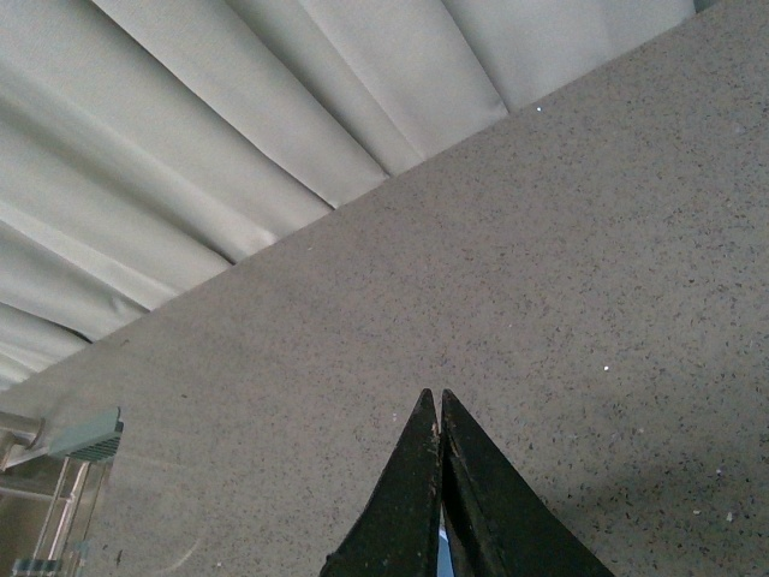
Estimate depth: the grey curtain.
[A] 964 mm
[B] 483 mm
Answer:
B
